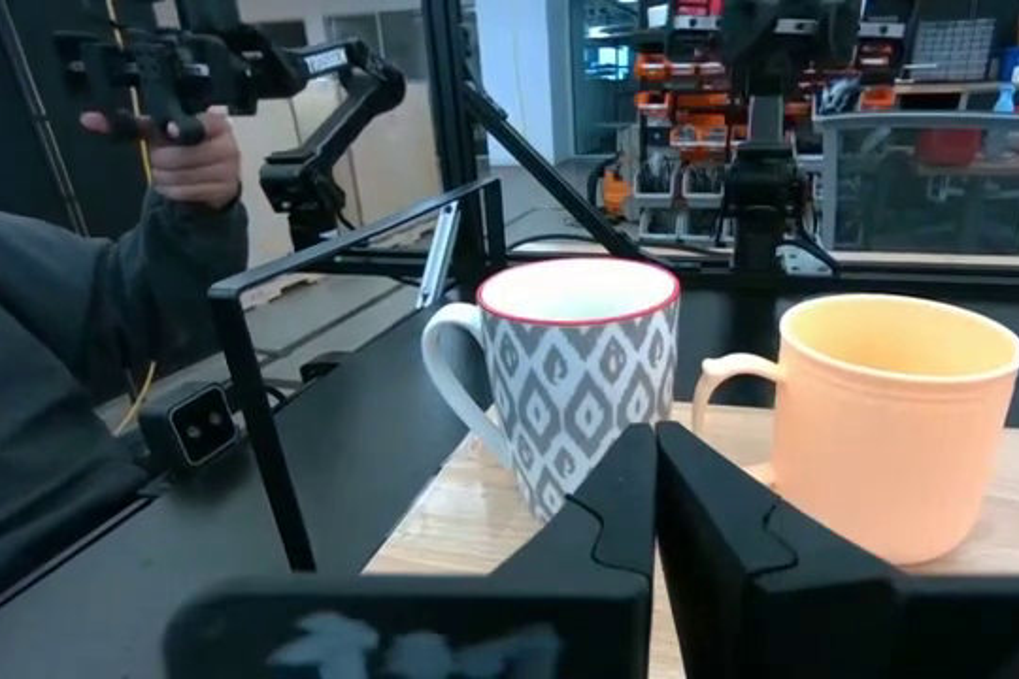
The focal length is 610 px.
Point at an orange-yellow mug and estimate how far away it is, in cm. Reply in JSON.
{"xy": [935, 357], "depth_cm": 25.4}
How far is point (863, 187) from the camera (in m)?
1.324
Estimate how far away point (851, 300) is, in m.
0.267
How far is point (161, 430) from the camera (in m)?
0.381
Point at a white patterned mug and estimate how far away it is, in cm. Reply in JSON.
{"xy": [570, 323], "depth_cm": 21.7}
